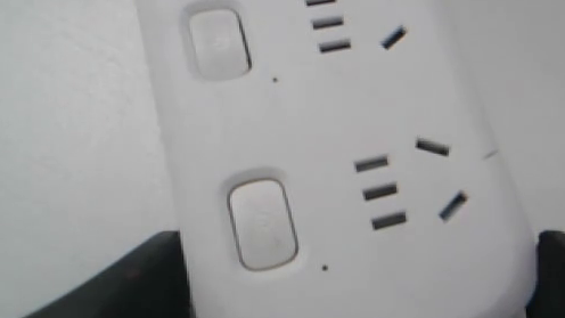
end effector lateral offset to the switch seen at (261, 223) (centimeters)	left by 1.9
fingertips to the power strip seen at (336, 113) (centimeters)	4.0
